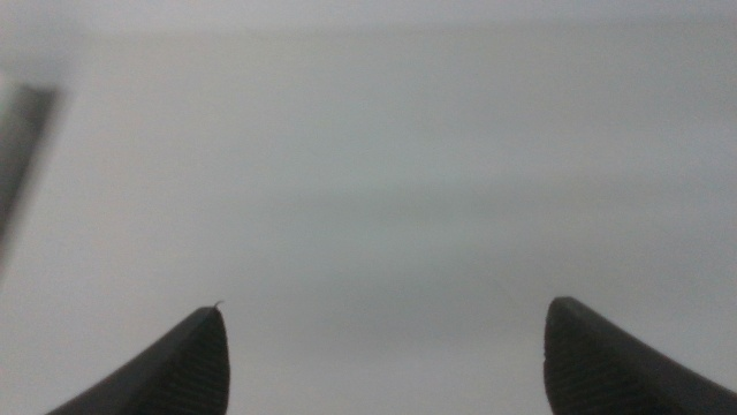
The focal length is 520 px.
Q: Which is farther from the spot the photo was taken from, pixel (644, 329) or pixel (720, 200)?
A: Pixel (720, 200)
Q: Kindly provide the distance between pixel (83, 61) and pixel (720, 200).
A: 62.8 cm
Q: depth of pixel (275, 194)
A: 42.5 cm
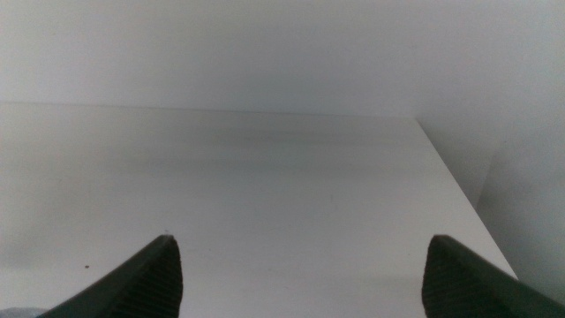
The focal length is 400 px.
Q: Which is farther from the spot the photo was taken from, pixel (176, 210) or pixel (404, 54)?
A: Pixel (404, 54)
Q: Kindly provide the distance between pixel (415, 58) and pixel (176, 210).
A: 41.8 cm
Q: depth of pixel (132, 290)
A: 8.7 cm
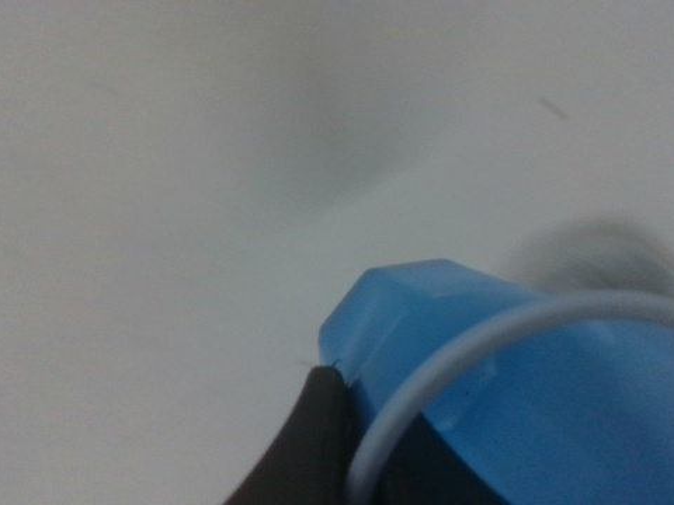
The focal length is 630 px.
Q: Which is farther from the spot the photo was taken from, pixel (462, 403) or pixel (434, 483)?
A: Pixel (462, 403)
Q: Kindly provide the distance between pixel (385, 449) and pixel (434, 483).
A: 1.0 cm
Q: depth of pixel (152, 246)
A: 21.0 cm
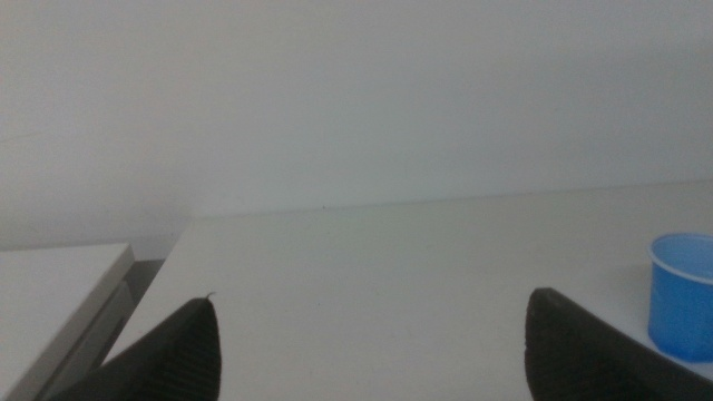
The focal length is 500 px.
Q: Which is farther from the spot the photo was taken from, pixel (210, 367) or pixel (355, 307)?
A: Pixel (355, 307)
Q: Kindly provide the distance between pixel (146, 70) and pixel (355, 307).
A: 36.5 cm
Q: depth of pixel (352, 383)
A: 36.7 cm
